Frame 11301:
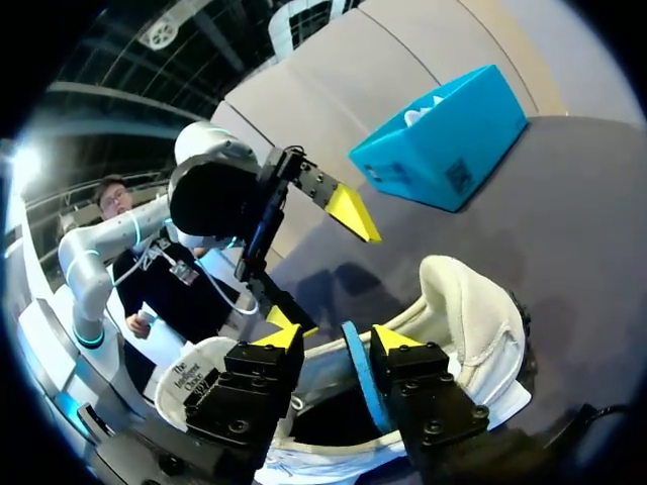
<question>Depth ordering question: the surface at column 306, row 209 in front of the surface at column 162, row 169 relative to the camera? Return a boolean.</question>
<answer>true</answer>
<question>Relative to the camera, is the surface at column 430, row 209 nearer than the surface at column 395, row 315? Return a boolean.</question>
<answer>false</answer>
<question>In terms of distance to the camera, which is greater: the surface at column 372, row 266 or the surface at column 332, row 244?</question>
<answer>the surface at column 332, row 244</answer>
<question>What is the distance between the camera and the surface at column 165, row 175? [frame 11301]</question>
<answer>4278 millimetres</answer>
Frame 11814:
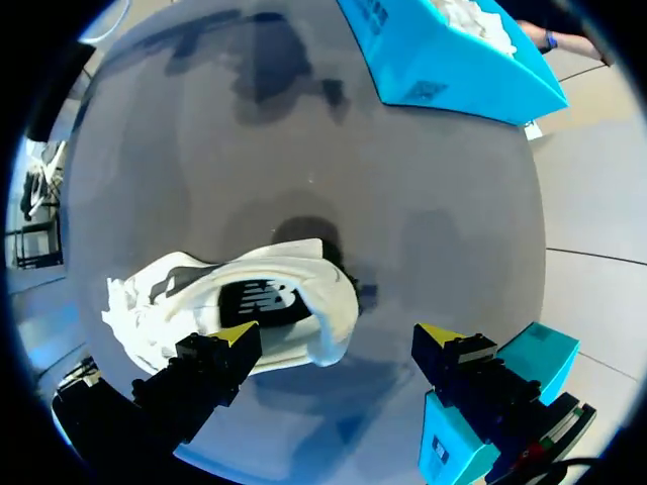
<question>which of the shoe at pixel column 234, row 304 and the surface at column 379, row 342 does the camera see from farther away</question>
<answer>the surface at column 379, row 342</answer>
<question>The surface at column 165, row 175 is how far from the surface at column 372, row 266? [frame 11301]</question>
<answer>6640 millimetres</answer>
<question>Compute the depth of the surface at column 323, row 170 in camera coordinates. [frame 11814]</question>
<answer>206 millimetres</answer>
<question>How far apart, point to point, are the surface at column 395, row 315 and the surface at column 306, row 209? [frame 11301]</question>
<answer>1455 millimetres</answer>
